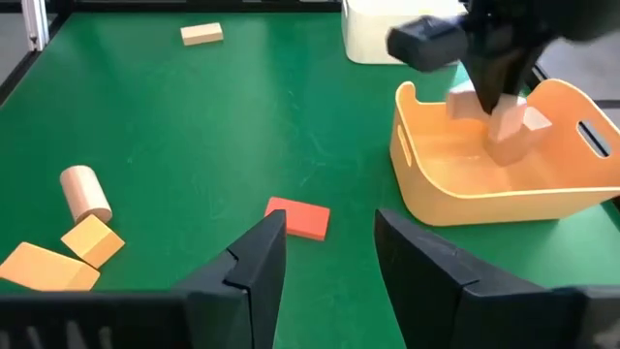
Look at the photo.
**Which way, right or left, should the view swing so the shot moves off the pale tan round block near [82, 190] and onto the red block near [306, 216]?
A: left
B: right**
B

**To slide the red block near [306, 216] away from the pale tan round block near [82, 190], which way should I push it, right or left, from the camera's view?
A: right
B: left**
A

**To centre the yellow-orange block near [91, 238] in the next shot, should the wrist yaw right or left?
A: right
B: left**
B

